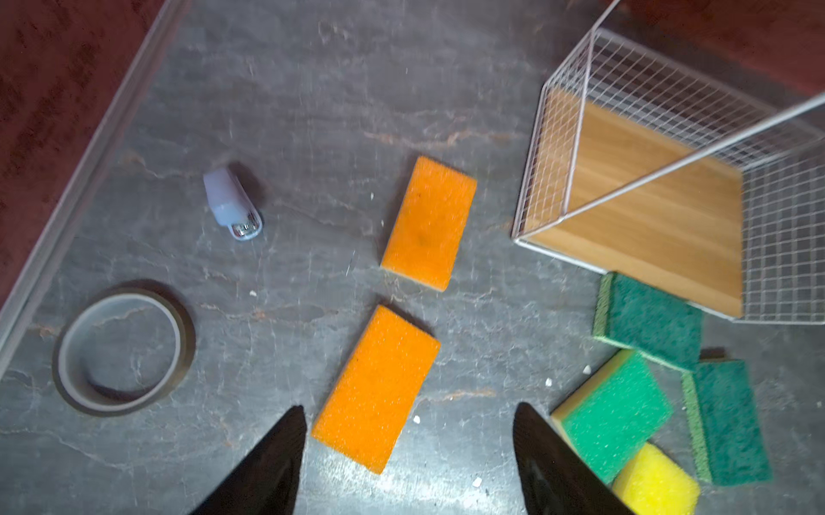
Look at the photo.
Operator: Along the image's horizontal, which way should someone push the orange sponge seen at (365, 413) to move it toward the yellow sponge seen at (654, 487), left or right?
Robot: right
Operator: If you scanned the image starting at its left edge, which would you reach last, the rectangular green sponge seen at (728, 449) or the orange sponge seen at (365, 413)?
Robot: the rectangular green sponge
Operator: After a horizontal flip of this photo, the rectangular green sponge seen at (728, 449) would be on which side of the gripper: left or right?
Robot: left
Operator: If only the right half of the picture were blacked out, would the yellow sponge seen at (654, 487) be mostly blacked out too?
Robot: yes
